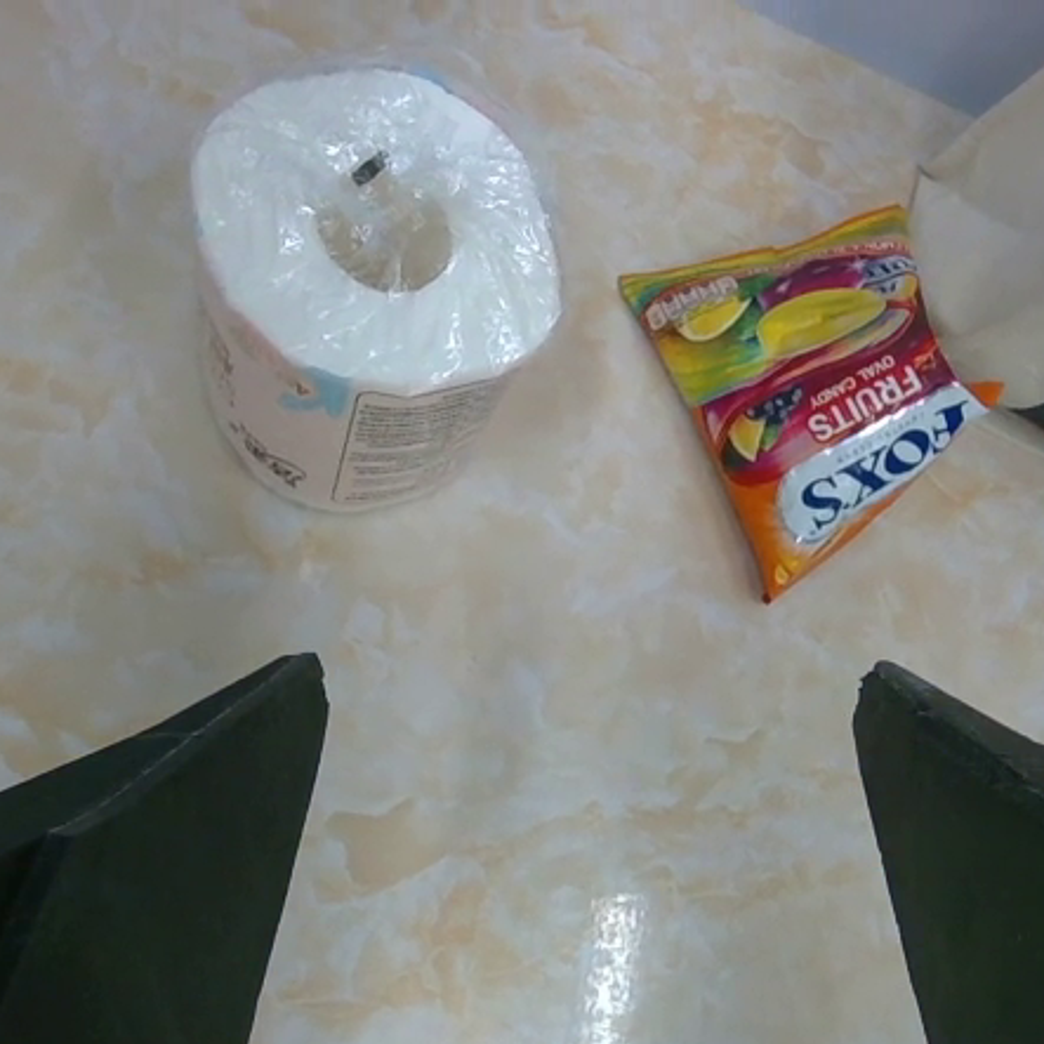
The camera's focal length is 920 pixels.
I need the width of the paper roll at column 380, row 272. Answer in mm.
About 99mm across.
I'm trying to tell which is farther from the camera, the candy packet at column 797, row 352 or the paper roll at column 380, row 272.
I'd go with the candy packet.
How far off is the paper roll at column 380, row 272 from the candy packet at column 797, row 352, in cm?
About 19.2cm, straight-line.
